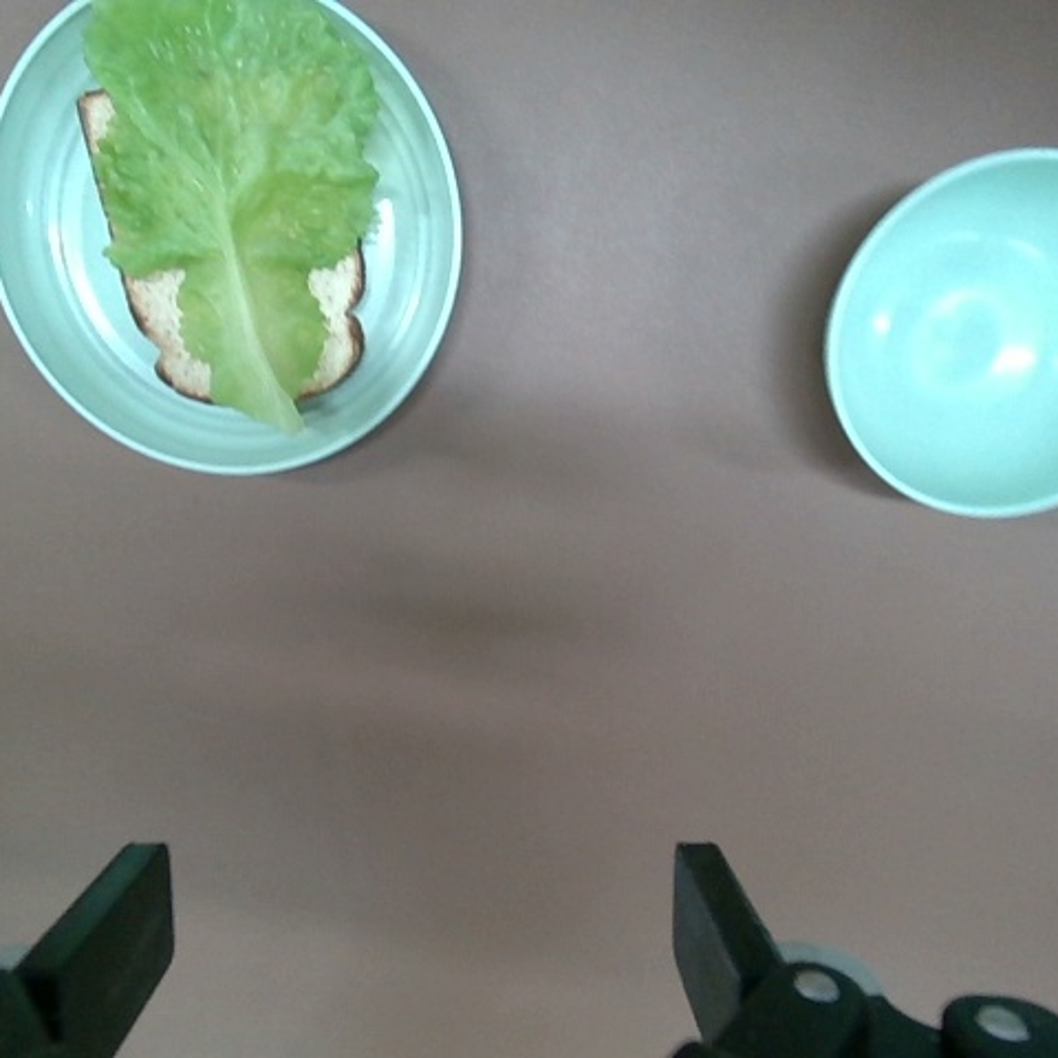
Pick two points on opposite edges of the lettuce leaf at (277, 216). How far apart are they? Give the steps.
Actual span ≈ 10.8 cm
Edge pixels: (109, 216), (371, 216)
Span in pixels = 371 − 109 = 262 px
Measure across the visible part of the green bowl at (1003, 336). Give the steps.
Actual span ≈ 13.6 cm
Edge pixels: (1001, 153), (1001, 516)
Span in pixels = 516 − 153 = 363 px
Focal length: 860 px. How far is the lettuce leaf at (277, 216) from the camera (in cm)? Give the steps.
Depth = focal length × actual span ÷ span in pixels = 860 × 10.8 ÷ 262 = 35.5 cm
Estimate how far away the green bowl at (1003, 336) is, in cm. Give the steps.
Depth = focal length × actual span ÷ span in pixels = 860 × 13.6 ÷ 363 = 32.2 cm
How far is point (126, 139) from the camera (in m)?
0.34
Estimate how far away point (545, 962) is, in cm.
46.4
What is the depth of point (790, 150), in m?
0.35
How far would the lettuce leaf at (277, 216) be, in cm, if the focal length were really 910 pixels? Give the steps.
Depth = focal length × actual span ÷ span in pixels = 910 × 10.8 ÷ 262 = 37.5 cm
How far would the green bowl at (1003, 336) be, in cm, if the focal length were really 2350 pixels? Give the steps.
Depth = focal length × actual span ÷ span in pixels = 2350 × 13.6 ÷ 363 = 88.0 cm
